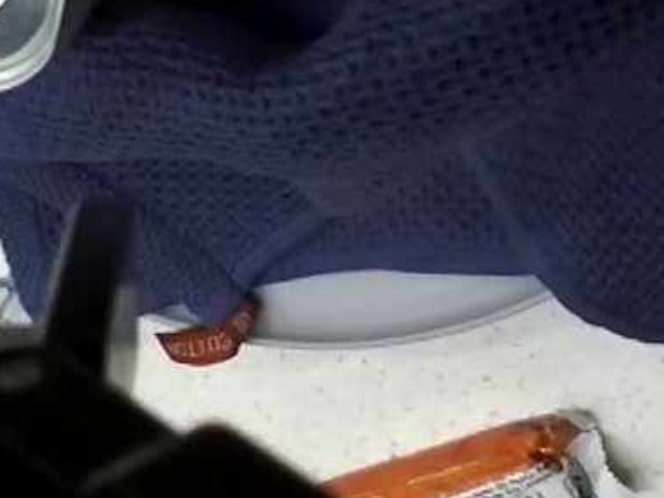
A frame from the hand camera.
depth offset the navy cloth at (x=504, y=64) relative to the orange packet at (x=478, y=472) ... -187 millimetres
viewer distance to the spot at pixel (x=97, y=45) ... 282 millimetres
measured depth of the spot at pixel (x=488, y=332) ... 426 millimetres
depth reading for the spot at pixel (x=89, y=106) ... 290 millimetres
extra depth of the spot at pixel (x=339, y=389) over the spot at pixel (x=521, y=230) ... 90 millimetres
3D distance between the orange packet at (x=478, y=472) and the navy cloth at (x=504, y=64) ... 218 millimetres
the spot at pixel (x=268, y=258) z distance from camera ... 403 millimetres
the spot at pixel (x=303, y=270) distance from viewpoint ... 408 millimetres
